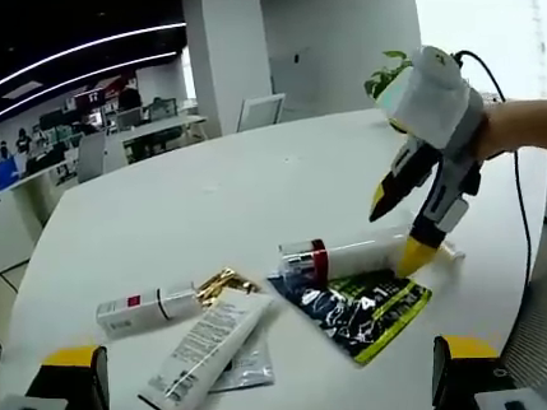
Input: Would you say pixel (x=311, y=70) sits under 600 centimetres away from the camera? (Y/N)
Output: Y
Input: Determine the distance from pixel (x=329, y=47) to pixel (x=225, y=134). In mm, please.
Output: 1611 millimetres
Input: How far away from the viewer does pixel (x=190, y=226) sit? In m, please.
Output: 0.45 metres
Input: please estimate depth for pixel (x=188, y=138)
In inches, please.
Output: 132 inches
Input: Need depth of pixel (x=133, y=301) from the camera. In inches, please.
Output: 10 inches
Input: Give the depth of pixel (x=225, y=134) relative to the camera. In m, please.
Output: 2.85 metres
